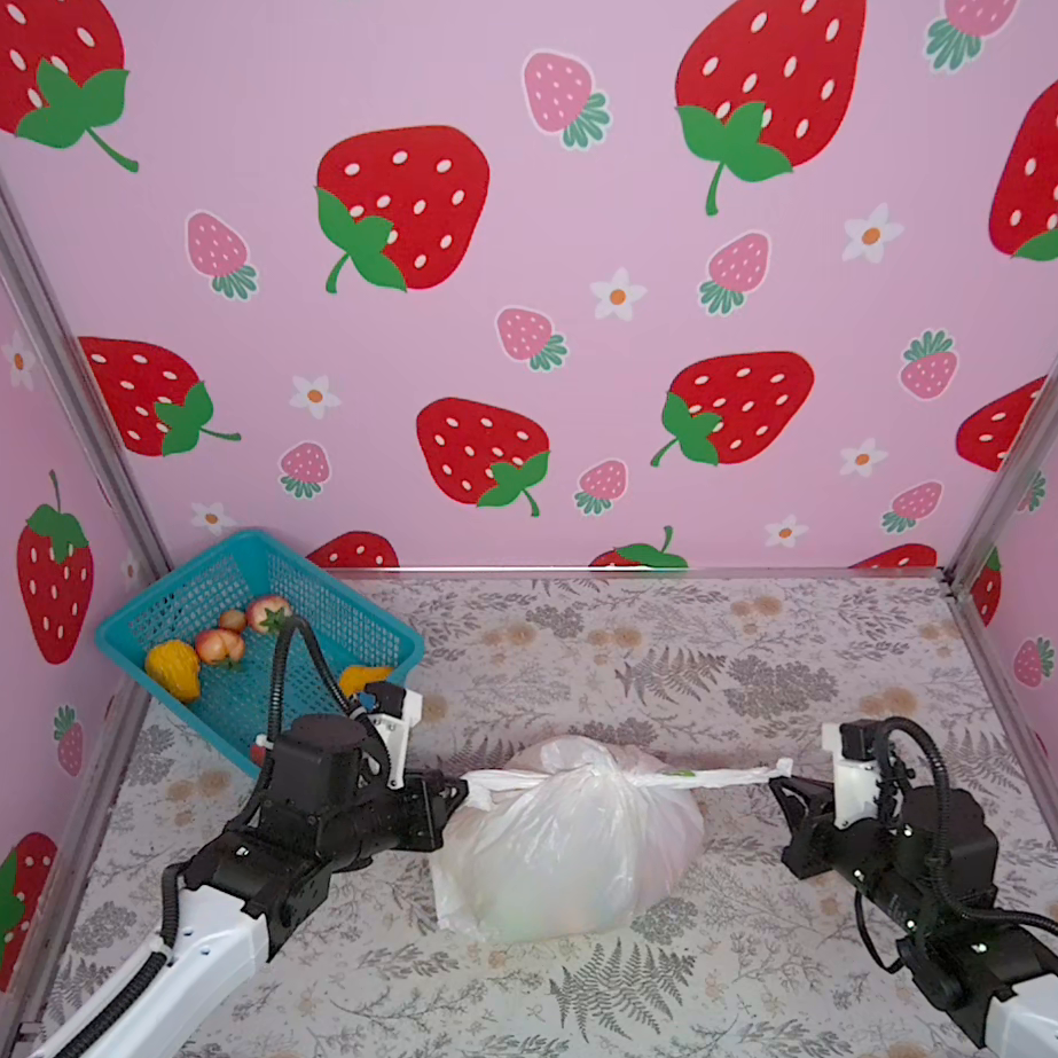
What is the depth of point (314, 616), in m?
1.13
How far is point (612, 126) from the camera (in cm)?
82.5
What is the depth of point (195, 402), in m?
1.05
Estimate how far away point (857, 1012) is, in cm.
85.0
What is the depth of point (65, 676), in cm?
102.9
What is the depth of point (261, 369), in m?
1.03
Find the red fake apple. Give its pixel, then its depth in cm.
(228, 649), 109.7 cm
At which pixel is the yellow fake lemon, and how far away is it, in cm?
(175, 664), 106.7 cm
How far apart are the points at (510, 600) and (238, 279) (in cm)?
53.5
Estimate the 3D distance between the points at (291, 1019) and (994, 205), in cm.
111.9
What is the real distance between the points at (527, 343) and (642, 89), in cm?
28.3
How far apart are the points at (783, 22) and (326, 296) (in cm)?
52.7
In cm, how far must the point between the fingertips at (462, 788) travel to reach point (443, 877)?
10.7
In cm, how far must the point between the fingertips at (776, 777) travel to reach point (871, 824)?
12.0
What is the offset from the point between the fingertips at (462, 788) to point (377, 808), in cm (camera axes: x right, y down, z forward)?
-6.2, -0.1, -11.5
